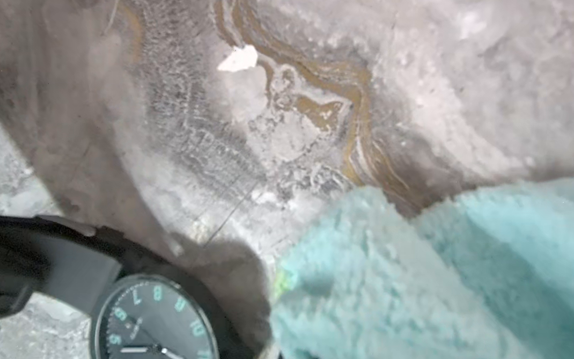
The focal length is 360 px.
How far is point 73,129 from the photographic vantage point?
0.426 ft

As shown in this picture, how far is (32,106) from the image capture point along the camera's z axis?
0.136 meters

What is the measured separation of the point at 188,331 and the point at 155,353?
0.012 meters

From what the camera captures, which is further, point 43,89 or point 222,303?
point 43,89

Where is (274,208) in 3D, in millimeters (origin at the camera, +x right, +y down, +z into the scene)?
(-3, 7, 105)

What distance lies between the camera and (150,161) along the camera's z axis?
119 mm

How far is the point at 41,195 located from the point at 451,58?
0.143 meters

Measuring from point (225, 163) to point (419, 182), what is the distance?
0.056m

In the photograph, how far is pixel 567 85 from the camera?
7.7cm

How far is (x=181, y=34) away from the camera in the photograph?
0.369ft

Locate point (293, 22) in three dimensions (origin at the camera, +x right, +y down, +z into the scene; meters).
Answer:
(0.002, -0.042, 0.099)

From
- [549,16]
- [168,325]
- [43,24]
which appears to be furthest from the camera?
[43,24]

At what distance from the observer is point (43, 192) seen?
136mm

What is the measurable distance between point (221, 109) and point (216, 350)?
62 millimetres

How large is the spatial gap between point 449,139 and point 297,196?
0.043m

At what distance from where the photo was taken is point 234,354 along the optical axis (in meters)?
0.106

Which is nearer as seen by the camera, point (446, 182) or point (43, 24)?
point (446, 182)

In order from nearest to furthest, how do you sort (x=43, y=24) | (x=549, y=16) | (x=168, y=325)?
1. (x=549, y=16)
2. (x=168, y=325)
3. (x=43, y=24)

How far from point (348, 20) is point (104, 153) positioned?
0.295 ft

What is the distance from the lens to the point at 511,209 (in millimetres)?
77

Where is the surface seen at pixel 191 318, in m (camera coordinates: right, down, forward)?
(-0.025, 0.034, 0.102)

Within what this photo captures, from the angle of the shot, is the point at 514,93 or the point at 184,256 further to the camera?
the point at 184,256

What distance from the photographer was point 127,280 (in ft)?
0.342
